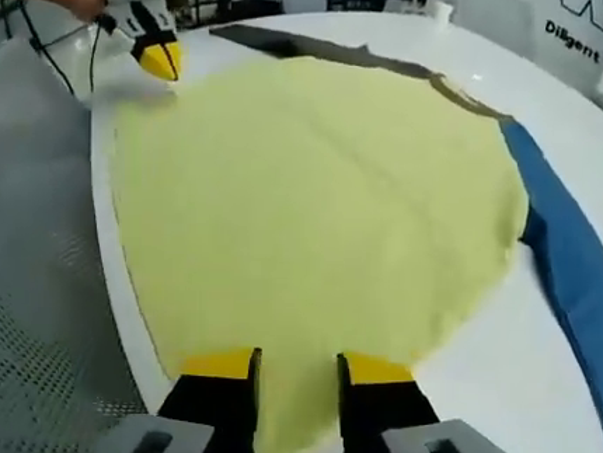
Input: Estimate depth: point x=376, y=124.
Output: 263 millimeters
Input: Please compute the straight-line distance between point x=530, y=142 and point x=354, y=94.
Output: 225 millimeters
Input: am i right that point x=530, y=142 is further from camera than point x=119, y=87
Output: No
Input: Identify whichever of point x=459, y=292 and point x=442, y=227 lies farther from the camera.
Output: Point x=442, y=227
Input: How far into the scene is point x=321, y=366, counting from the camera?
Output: 130 millimeters
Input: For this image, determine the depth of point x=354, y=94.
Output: 302 millimeters
